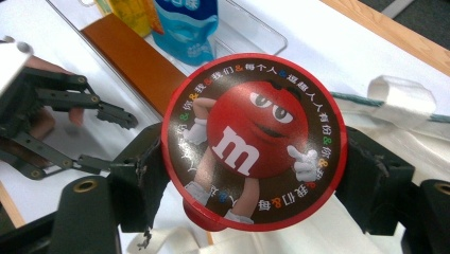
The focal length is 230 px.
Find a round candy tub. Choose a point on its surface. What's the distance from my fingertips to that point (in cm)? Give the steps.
Where the fingertips would meet: pixel (242, 140), depth ≈ 11.2 cm
Round candy tub: pixel (255, 140), depth ≈ 8.3 cm
Ahead = object depth - fingertip depth = 8.3 - 11.2 = -2.9 cm
Right of the fingertips ≈ 0.2 cm
Down from the fingertips ≈ -0.2 cm
Total distance = sqrt(ahead^2 + right^2 + down^2) = sqrt((-2.9)^2 + 0.2^2 + (-0.2)^2) = 2.9 cm
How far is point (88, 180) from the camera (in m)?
0.067
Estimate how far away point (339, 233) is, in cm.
23.3
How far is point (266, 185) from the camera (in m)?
0.078
